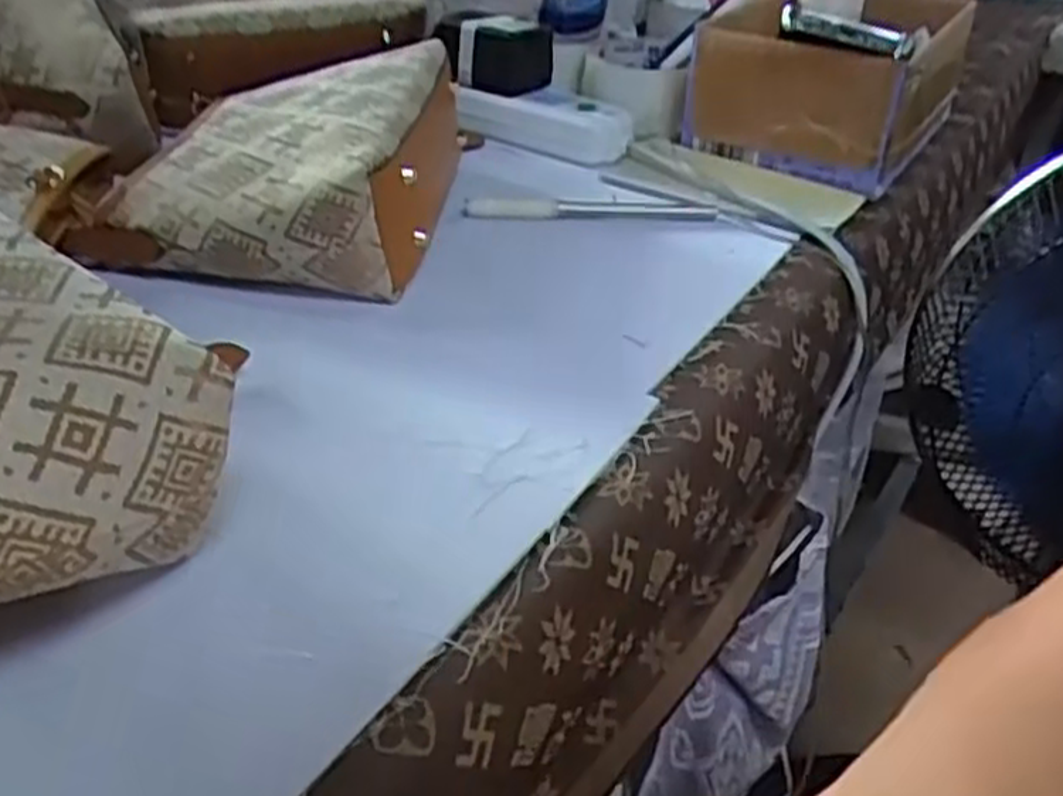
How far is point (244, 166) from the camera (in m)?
0.532
